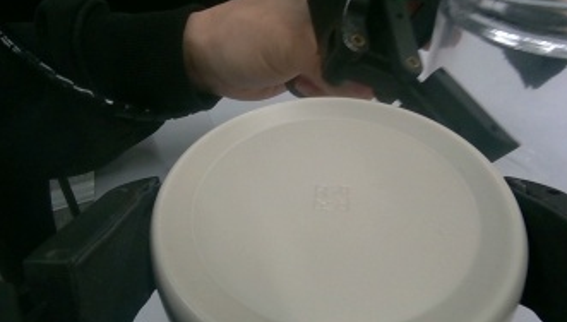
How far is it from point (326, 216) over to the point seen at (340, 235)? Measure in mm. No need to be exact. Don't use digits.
Five millimetres
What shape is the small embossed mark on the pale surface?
The embossed mark is roughly square.
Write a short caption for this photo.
A pale object with a round, flat face is held between dark gripper fingers, with a person's hand behind it.
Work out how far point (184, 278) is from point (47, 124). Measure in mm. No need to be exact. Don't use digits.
Two hundred thirty-two millimetres
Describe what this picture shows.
A cream-coloured round item sits between two black gripper fingers, while a person in dark sleeves has a hand by another black device in the background, and part of a clear, shiny object shows at the top right.
